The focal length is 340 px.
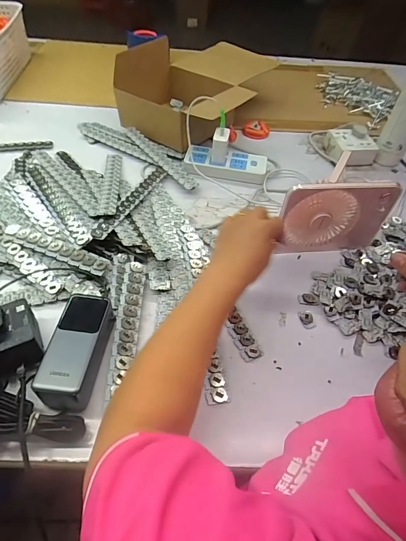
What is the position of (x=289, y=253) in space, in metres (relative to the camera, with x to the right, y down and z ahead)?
(0.147, -0.029, 0.569)

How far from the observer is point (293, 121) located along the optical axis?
841mm

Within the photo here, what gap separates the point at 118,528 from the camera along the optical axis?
18.7 centimetres

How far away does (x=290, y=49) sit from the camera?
2.395 m

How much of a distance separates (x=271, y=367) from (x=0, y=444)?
32.4cm

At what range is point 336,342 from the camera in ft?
1.545

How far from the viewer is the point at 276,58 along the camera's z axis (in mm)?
1031

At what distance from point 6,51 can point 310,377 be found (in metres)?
1.037

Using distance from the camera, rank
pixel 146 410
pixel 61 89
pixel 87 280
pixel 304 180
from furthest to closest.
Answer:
1. pixel 61 89
2. pixel 304 180
3. pixel 87 280
4. pixel 146 410

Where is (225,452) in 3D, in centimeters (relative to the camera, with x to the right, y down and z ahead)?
(2.4, 19.8, 36.6)

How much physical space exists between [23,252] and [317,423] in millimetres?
444

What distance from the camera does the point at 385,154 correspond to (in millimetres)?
724

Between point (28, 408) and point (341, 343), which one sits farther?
point (341, 343)

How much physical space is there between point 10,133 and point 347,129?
752 mm

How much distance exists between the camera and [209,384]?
41.4cm

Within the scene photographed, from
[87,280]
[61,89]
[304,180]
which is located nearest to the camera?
[87,280]

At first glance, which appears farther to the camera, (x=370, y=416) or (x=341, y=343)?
(x=341, y=343)

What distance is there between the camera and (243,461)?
0.362 m

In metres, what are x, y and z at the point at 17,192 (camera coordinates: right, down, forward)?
(-0.302, -0.127, 0.548)

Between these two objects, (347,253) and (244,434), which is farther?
(347,253)

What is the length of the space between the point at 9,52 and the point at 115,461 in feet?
3.437

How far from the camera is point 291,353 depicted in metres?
0.457

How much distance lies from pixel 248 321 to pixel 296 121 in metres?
0.595
